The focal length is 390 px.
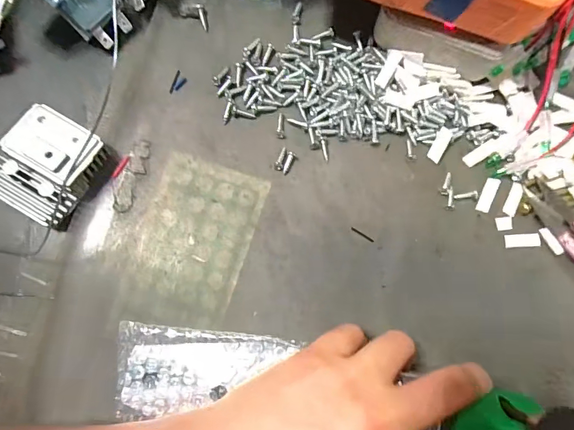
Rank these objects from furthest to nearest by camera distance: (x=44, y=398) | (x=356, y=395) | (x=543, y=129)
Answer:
(x=543, y=129)
(x=44, y=398)
(x=356, y=395)

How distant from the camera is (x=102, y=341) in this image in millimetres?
214

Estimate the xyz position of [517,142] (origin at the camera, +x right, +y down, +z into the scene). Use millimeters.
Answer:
(139, -42, 236)

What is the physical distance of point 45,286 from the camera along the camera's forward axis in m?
0.213

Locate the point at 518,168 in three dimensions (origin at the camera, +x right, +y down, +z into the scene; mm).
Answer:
(141, -28, 237)

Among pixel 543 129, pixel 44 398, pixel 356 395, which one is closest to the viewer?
pixel 356 395

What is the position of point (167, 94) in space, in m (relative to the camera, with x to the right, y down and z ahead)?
(-0.072, -0.071, 0.244)

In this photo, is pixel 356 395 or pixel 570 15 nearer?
pixel 356 395

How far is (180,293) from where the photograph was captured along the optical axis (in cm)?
21.7

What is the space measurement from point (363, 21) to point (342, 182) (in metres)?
0.100

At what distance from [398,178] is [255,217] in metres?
0.090

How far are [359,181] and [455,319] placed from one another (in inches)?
3.97

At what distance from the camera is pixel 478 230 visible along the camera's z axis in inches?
9.16

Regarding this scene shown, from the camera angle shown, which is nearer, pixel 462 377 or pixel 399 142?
pixel 462 377

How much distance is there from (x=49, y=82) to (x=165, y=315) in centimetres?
16.0

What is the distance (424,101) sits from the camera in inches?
9.48

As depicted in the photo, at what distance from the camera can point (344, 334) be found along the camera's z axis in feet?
0.606

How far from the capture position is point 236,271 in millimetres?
222

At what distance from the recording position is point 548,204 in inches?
9.12

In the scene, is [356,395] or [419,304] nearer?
[356,395]

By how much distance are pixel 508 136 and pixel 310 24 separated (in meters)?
0.138

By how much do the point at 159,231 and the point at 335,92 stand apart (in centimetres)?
13.3

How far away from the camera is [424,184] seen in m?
0.236
